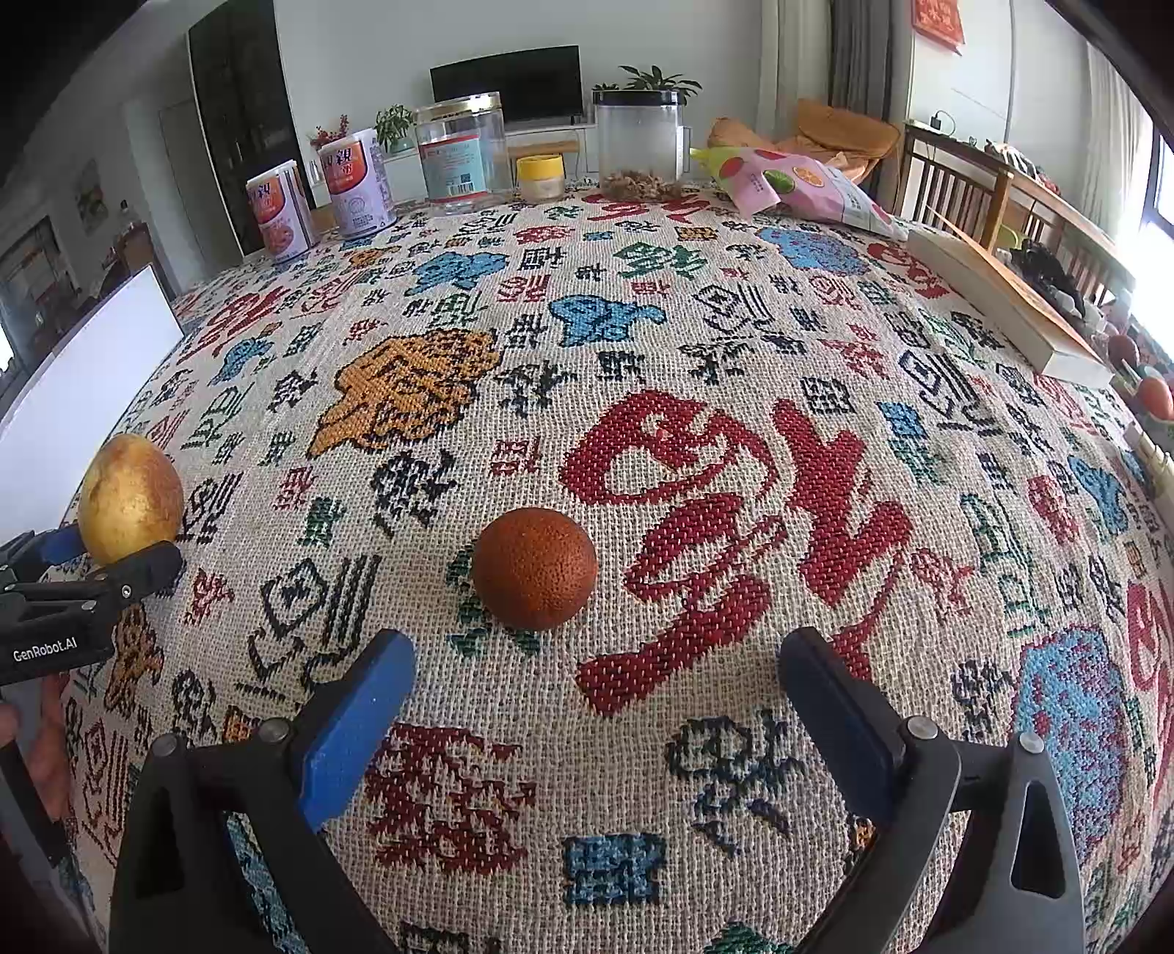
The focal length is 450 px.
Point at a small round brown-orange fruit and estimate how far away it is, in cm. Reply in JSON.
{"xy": [536, 568], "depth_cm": 10.7}
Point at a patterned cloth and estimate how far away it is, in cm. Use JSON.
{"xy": [780, 432], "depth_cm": 15.9}
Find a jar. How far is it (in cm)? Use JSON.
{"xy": [458, 133], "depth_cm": 30.1}
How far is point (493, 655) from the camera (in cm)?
11.5
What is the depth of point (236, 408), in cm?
19.9
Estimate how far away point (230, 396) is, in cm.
20.9
